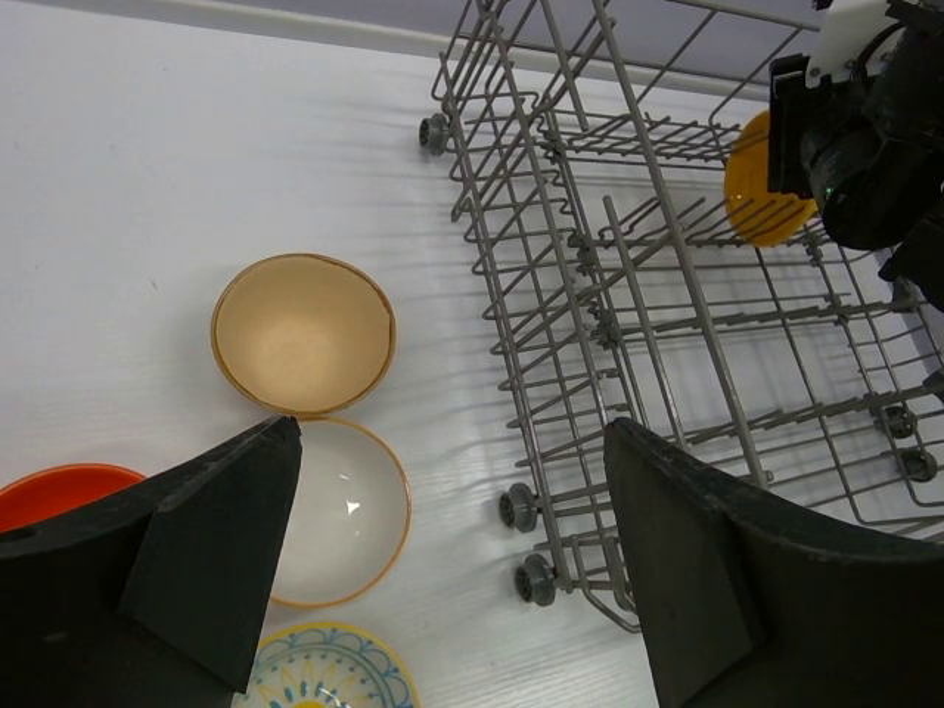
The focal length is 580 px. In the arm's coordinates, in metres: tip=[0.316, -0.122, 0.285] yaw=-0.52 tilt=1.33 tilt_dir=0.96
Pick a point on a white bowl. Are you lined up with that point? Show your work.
White bowl: pixel (348, 522)
Going straight down, the gripper lands at: (324, 544)
Gap right in the picture ≈ 0.015 m
Gap up in the picture ≈ 0.014 m
Picture right, in the arm's axes = (cos(yaw), sin(yaw)) = (cos(-0.52), sin(-0.52)) = (0.868, -0.497)
Picture up, in the arm's axes = (-sin(yaw), cos(yaw)) = (0.497, 0.868)
Move = gap right · picture right + gap up · picture up = 0.015 · (0.868, -0.497) + 0.014 · (0.497, 0.868) = (0.020, 0.005) m
Target = tip + move = (0.316, -0.122) + (0.020, 0.005) = (0.336, -0.117) m
Distance to move = √(0.020² + 0.005²) = 0.021 m
Lined up (within 0.02 m)? 0.021 ≥ 0.02, so no
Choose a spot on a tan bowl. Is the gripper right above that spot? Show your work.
Tan bowl: pixel (303, 323)
Going straight down, the gripper lands at: (324, 544)
Gap right in the picture ≈ -0.031 m
Gap up in the picture ≈ 0.149 m
Picture right, in the arm's axes = (cos(yaw), sin(yaw)) = (cos(-0.52), sin(-0.52)) = (0.868, -0.497)
Picture up, in the arm's axes = (-sin(yaw), cos(yaw)) = (0.497, 0.868)
Move = gap right · picture right + gap up · picture up = -0.031 · (0.868, -0.497) + 0.149 · (0.497, 0.868) = (0.047, 0.145) m
Target = tip + move = (0.316, -0.122) + (0.047, 0.145) = (0.363, 0.023) m
Distance to move = √(0.047² + 0.145²) = 0.152 m
Lined up (within 0.02 m)? 0.152 ≥ 0.02, so no
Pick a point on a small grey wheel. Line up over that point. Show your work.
Small grey wheel: pixel (533, 575)
Going straight down, the gripper lands at: (324, 544)
Gap right in the picture ≈ 0.141 m
Gap up in the picture ≈ -0.018 m
Picture right, in the arm's axes = (cos(yaw), sin(yaw)) = (cos(-0.52), sin(-0.52)) = (0.868, -0.497)
Picture up, in the arm's axes = (-sin(yaw), cos(yaw)) = (0.497, 0.868)
Move = gap right · picture right + gap up · picture up = 0.141 · (0.868, -0.497) + (-0.018) · (0.497, 0.868) = (0.113, -0.086) m
Target = tip + move = (0.316, -0.122) + (0.113, -0.086) = (0.429, -0.208) m
Distance to move = √(0.113² + (-0.086)²) = 0.142 m
Lined up already (within 0.02 m)? 0.142 ≥ 0.02, so no
